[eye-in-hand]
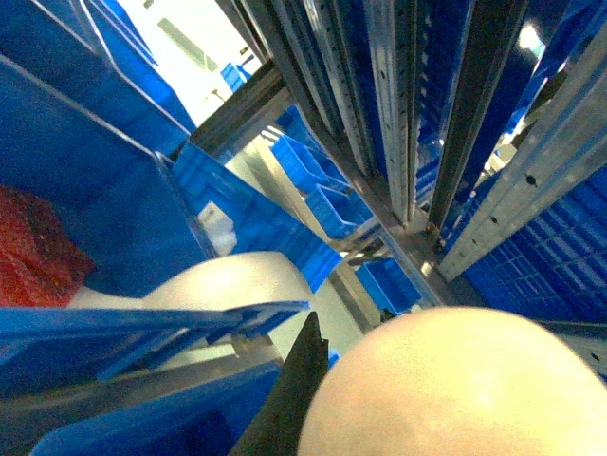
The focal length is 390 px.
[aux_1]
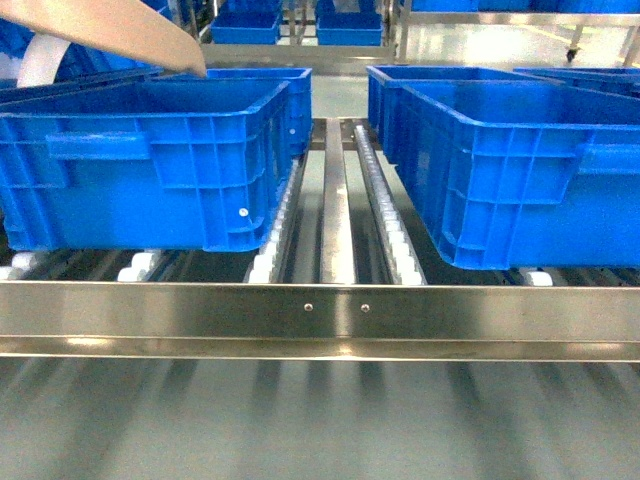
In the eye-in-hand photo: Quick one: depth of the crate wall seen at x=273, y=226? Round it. The crate wall seen at x=273, y=226 sits about 73 centimeters away.
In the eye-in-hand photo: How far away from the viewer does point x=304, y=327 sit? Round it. That's 11 centimeters.
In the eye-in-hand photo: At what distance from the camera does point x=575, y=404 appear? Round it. The depth is 6 centimeters.
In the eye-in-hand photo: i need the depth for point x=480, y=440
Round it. I'd say 6 centimeters.
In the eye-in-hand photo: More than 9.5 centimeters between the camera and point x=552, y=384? no
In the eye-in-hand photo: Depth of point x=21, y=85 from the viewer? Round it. Approximately 46 centimeters.
